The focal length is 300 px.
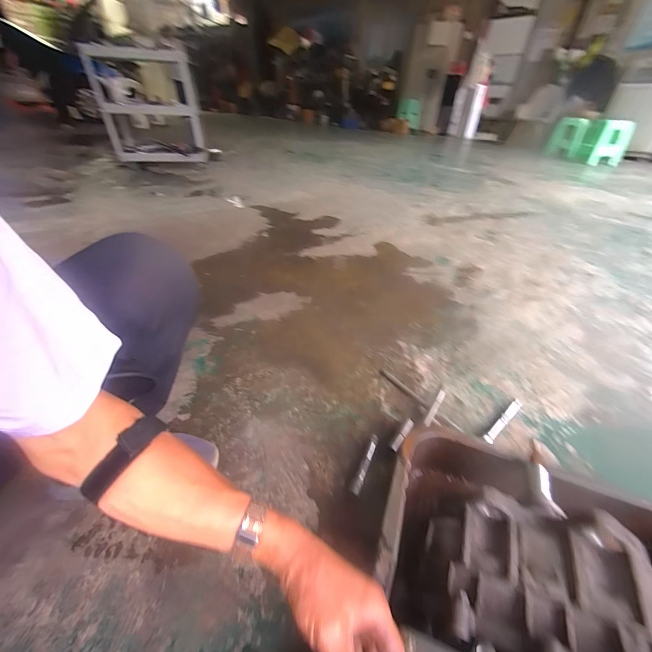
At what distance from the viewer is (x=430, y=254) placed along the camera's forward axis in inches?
51.75

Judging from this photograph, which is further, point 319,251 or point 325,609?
point 319,251

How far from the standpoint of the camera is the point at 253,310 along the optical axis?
941 mm

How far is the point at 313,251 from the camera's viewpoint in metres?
1.34

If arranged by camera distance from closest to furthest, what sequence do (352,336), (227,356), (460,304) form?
(227,356) < (352,336) < (460,304)

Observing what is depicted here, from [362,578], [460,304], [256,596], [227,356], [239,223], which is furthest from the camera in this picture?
[239,223]

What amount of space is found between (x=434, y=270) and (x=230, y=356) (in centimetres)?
87.5

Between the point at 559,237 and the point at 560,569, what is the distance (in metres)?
1.70

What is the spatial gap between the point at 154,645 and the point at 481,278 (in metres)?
1.27

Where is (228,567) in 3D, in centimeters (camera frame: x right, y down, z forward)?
(-14.2, 35.1, 43.3)

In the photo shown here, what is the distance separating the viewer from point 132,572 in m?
0.42

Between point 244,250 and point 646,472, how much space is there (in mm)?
1375

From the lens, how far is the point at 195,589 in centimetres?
41.0

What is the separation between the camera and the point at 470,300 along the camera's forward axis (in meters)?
1.02

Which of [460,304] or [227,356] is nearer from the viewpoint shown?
[227,356]

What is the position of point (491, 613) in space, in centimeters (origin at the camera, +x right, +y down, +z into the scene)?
(15.1, 26.3, 27.2)

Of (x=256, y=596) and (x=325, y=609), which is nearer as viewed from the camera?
(x=325, y=609)

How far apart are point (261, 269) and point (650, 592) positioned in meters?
1.17

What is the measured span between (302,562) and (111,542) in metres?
0.39

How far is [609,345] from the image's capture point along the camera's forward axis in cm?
85.0

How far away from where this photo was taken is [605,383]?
0.73 m

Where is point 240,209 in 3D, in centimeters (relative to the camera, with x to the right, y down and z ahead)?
(-50.5, -68.6, 175.2)

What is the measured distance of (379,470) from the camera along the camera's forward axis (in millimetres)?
529
